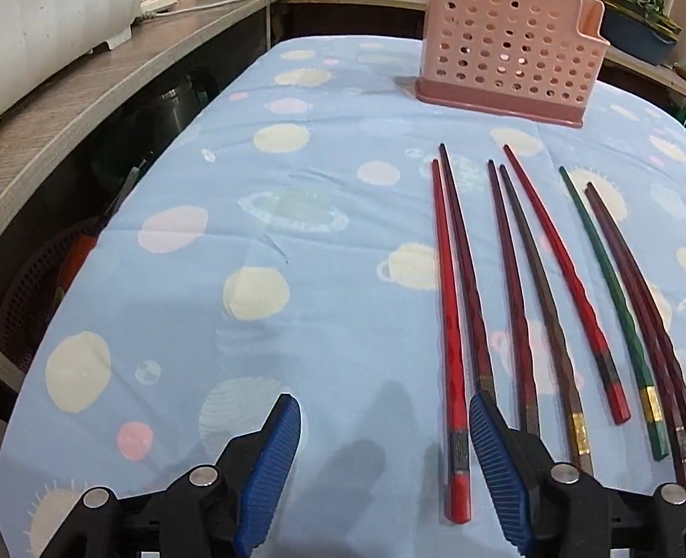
Query: Less than 4.7 inches from the camera: is that where the pink perforated utensil holder at (508, 52) is?
Result: No.
Query: Less than 4 inches from the camera: is that where the light blue cloth at (287, 241) is?
Result: No.
Query: Less than 6 inches from the camera: is that where the point at (637, 168) is?
Result: No.
